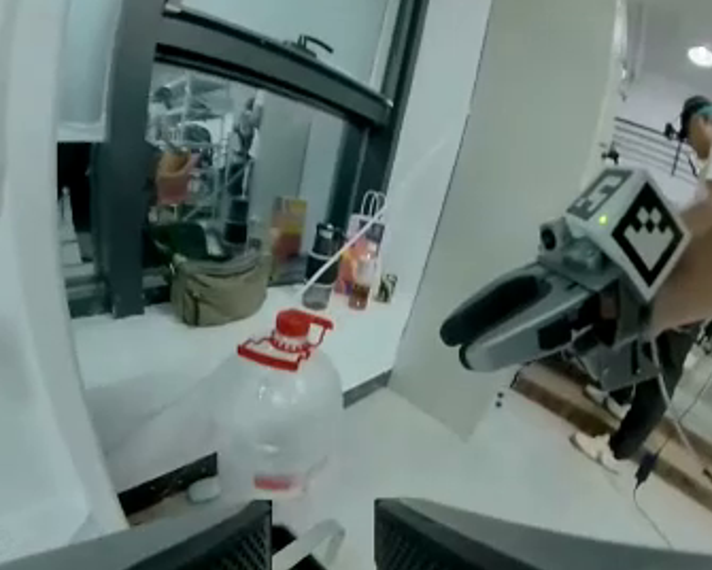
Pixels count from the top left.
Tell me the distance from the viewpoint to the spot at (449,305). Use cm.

Depth: 118.1 centimetres.

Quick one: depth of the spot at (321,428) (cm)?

Roughly 54.6 centimetres.

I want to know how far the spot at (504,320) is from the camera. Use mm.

The spot at (504,320) sits about 234 millimetres away.

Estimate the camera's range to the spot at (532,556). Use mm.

Its depth is about 56 millimetres.

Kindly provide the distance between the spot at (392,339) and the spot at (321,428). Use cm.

My estimate is 74.9 centimetres.

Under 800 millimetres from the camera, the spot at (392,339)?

No.

